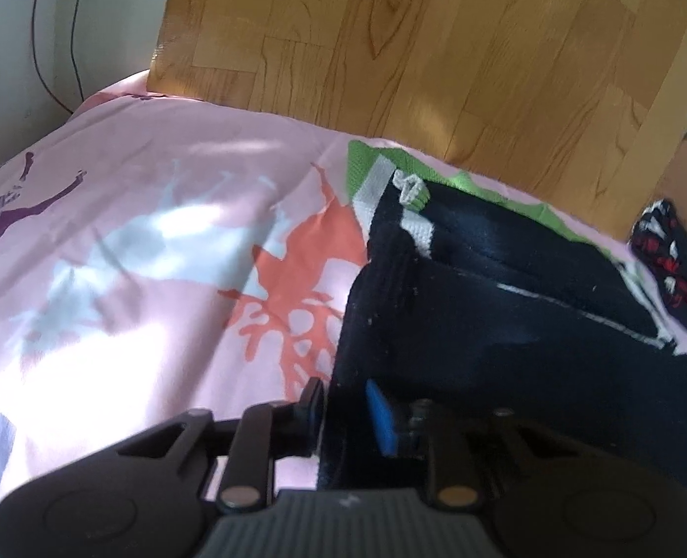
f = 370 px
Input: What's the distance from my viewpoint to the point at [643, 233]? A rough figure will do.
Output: around 42 centimeters
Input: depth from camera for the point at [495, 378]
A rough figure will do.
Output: around 17 centimeters
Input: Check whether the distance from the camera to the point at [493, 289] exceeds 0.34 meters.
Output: no
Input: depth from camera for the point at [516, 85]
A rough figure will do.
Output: around 39 centimeters
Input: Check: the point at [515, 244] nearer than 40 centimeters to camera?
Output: yes
